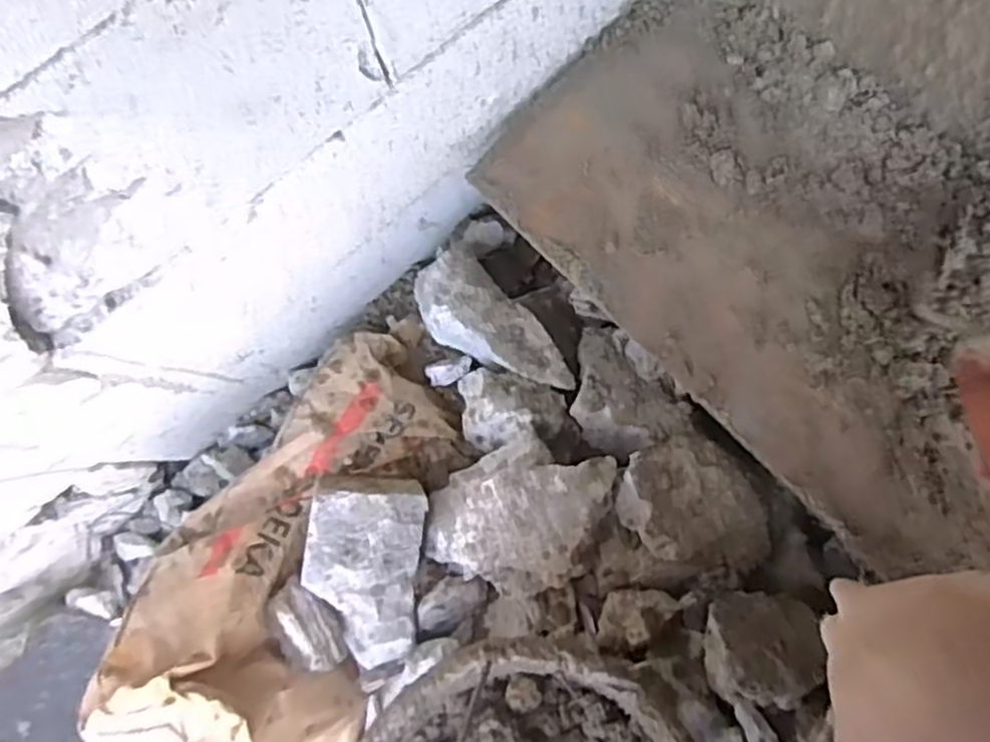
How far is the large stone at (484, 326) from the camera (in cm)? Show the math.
Edge pixels: (437, 257), (573, 390)
Physical size ≈ 20.1 cm
Apparent size = √((573 - 437)² + (390 - 257)²) = 190 px
Focal length ≈ 740 px
Depth = focal length · physical size / apparent size = 740 · 20.1 / 190 = 78.3 cm
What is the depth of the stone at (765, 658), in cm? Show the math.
Edge pixels: (703, 652), (825, 653)
Physical size ≈ 10.3 cm
Apparent size = √((825 - 703)² + (653 - 652)²) = 122 px
Depth = focal length · physical size / apparent size = 740 · 10.3 / 122 = 62.5 cm
